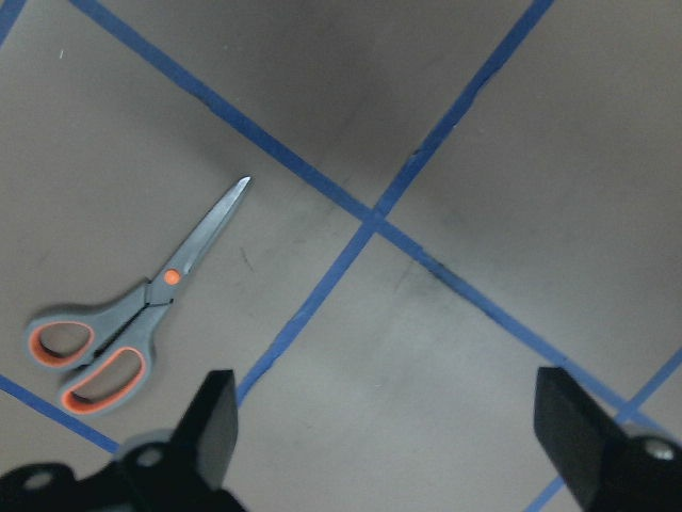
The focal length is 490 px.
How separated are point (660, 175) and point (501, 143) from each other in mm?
99

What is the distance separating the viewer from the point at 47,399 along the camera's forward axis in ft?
0.995

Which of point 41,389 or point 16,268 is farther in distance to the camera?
point 41,389

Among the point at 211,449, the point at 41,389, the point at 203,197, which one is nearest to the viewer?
the point at 211,449

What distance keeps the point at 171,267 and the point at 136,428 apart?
10.9 cm

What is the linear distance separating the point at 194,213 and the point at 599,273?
9.47 inches

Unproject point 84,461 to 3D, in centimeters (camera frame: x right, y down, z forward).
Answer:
(-16.8, 13.3, 31.7)

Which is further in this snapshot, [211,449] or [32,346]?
[32,346]

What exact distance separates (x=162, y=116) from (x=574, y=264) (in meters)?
0.249

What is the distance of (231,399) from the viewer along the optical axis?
0.131 meters

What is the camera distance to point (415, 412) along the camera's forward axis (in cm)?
31.5

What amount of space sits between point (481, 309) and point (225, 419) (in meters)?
0.204

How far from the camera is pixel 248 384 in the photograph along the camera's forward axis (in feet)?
0.994

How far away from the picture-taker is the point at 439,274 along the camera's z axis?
0.286 meters

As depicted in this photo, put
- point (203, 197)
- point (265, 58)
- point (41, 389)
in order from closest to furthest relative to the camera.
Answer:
point (265, 58), point (203, 197), point (41, 389)

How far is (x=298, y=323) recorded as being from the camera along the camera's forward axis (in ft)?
0.976

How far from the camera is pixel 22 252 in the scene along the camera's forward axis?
27.7cm

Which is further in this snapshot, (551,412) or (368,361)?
(368,361)

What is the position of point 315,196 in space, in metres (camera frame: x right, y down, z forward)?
(-0.017, -0.033, 0.277)

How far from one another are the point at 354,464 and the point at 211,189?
197mm

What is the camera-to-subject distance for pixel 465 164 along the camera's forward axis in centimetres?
27.3

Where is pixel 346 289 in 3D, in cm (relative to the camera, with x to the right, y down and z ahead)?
(0.1, 2.1, 29.4)

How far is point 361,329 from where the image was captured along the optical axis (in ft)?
0.986
